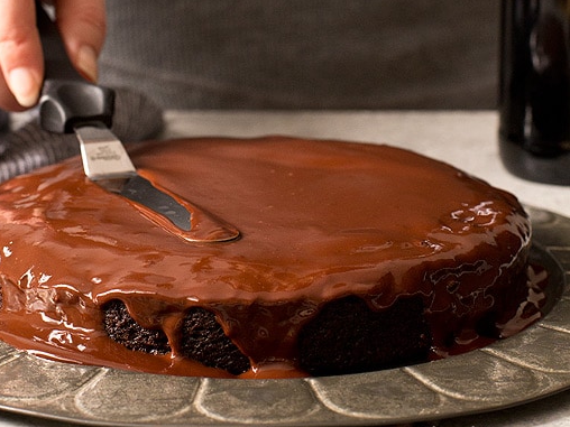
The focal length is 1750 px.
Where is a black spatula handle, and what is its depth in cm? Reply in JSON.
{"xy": [67, 85], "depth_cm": 75.2}
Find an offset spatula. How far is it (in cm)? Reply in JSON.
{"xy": [101, 141], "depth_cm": 72.4}
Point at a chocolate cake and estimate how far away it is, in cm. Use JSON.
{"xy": [251, 289], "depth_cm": 59.5}
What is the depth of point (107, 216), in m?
0.652
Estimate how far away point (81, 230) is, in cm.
63.9
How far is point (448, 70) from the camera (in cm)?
102.7
